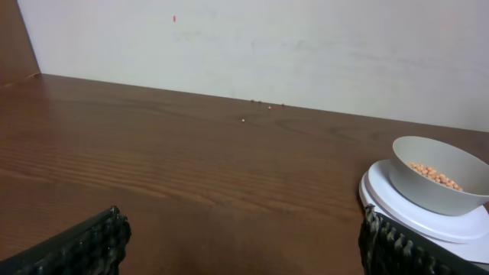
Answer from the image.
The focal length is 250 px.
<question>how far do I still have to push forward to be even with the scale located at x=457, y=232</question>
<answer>130 mm</answer>
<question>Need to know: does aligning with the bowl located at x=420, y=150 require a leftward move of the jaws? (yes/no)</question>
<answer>no</answer>
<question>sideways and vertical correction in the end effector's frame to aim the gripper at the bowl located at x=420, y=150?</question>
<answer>right by 253 mm; down by 101 mm</answer>
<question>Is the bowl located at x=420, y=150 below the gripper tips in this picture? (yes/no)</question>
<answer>no</answer>
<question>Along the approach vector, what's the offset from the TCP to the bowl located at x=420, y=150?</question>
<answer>243 mm</answer>
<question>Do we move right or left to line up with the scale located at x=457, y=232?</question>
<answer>right</answer>
